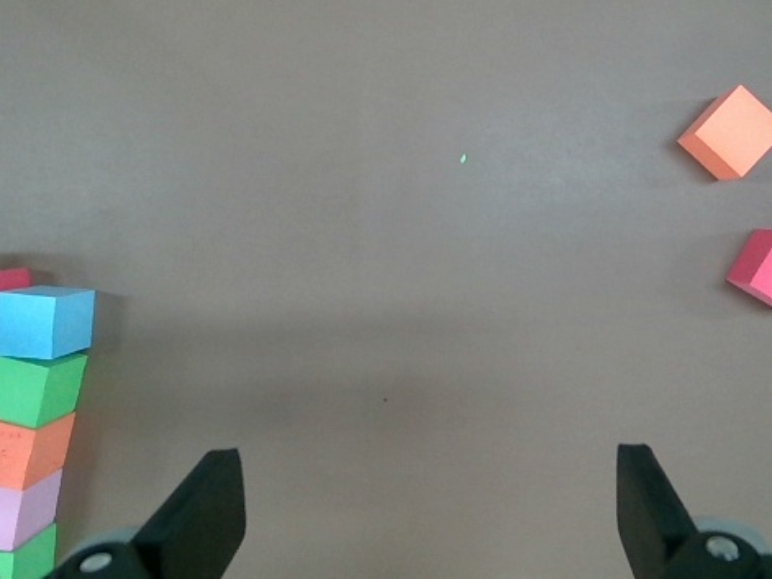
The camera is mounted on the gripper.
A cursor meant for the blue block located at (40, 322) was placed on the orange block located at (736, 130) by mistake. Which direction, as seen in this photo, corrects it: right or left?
left
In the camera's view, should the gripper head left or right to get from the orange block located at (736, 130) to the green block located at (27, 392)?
left
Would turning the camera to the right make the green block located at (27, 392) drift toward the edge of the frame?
yes
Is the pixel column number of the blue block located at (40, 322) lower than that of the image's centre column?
yes
